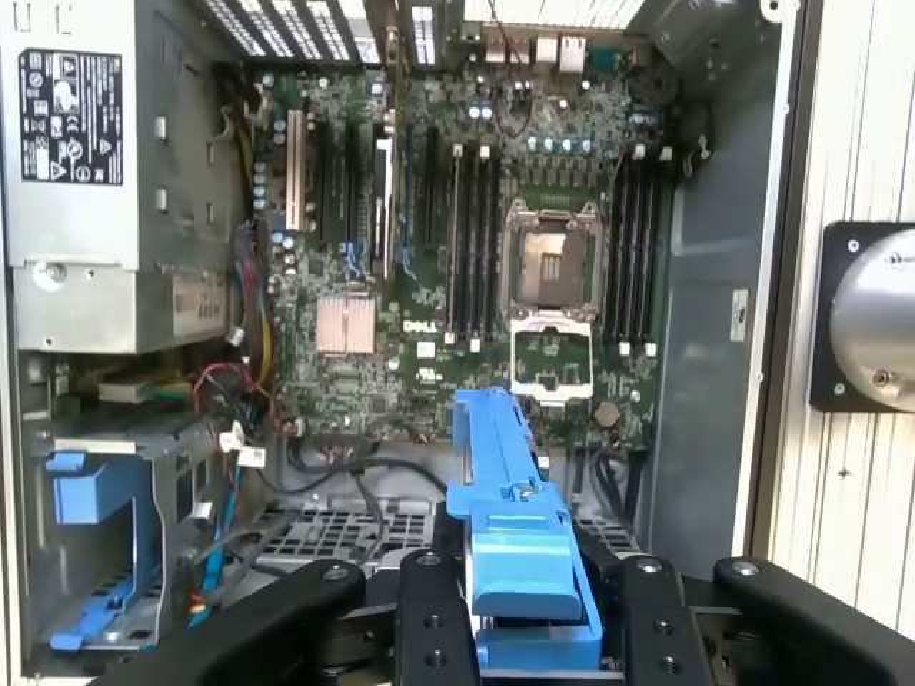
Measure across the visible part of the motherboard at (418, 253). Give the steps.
Physical size ≈ 31.0 cm
Opposite edges: (270, 253), (664, 253)
Apparent size = 664 − 270 = 394 px
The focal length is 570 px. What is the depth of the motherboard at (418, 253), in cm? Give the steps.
Depth = focal length × physical size ÷ apparent size = 570 × 31.0 ÷ 394 = 44.8 cm
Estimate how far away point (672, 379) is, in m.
0.44
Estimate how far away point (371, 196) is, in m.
0.44
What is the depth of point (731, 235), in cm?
36.0
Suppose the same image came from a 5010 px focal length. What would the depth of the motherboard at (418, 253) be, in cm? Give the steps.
Depth = focal length × physical size ÷ apparent size = 5010 × 31.0 ÷ 394 = 394.2 cm
